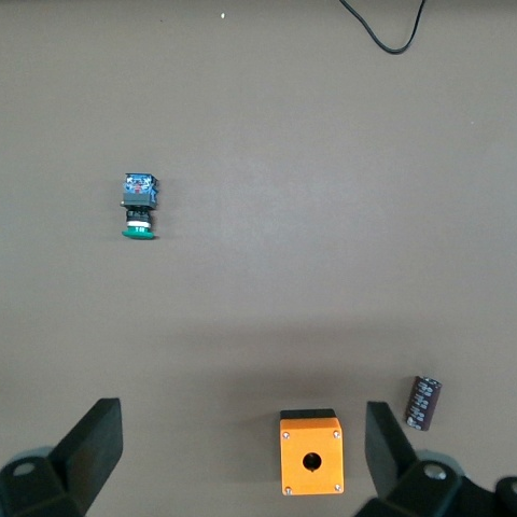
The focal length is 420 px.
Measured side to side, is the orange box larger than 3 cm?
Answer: yes
